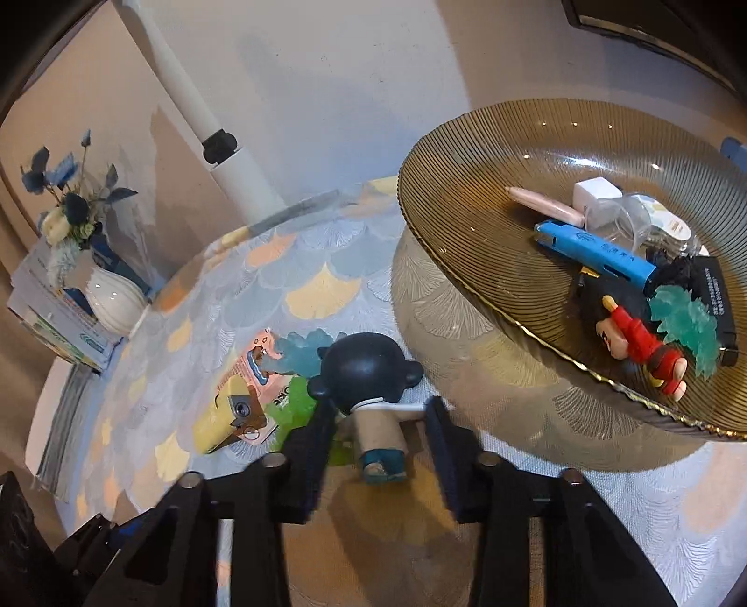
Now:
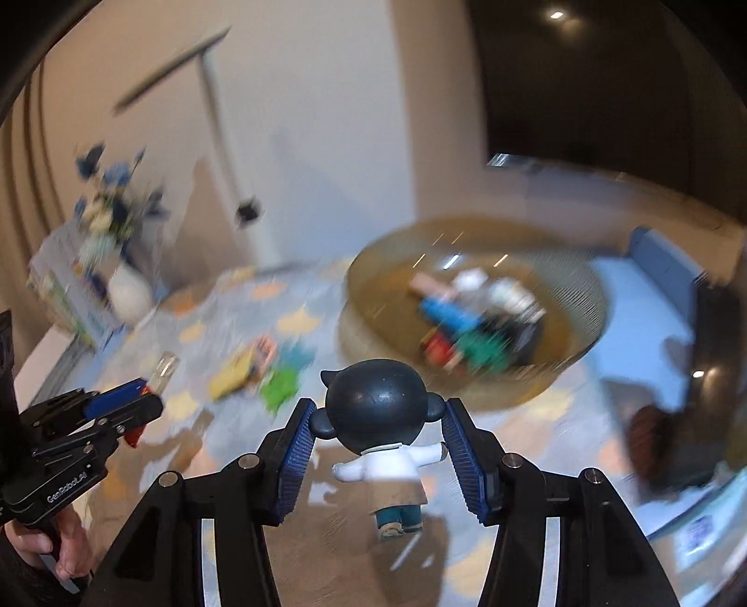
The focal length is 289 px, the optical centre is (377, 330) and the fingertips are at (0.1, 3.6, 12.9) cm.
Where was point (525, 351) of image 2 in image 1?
[726, 313]
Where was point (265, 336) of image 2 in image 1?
[266, 327]
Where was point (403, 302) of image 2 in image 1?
[503, 229]
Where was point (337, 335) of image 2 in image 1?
[393, 300]
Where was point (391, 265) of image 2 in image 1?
[463, 169]
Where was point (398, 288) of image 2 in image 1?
[489, 205]
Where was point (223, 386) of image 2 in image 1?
[211, 435]
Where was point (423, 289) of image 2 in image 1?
[533, 203]
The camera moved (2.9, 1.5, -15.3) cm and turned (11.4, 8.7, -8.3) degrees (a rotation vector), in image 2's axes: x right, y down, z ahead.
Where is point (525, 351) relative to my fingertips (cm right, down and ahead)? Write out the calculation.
Same point in image 1: (726, 313)
Lens distortion: too large to triangulate
Estimated depth ≈ 23.6 cm
Right of the camera ≈ 13.5 cm
Down from the camera ≈ 2.0 cm
From the fingertips = (right, down, depth) − fingertips = (13.5, 2.0, 23.6) − (0.1, 3.6, 12.9) = (13.4, -1.6, 10.7) cm
Between the fingers? no
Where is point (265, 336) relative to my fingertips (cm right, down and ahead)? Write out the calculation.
Same point in image 1: (266, 327)
Lens distortion: small
Without the rotation = (266, 327) rotated by (-11.4, -8.7, 8.3) degrees = (208, 366)
Shift in x = 208 − 265 = -57 px
Pixels from centre = 208 − 377 = -169 px
Depth = (focal length × move right − pixels from centre × move ahead) ÷ shift = (289 × 2.9 − (-169) × (-15.3)) ÷ (-57) = (838.1 − 2585.7) ÷ (-57) = -1747.6 ÷ (-57) = 30.7 cm
Right of the camera ≈ -12.5 cm
Down from the camera ≈ 0.7 cm
From the fingertips = (right, down, depth) − fingertips = (-12.5, 0.7, 30.7) − (0.1, 3.6, 12.9) = (-12.6, -2.9, 17.8) cm
Between the fingers? no
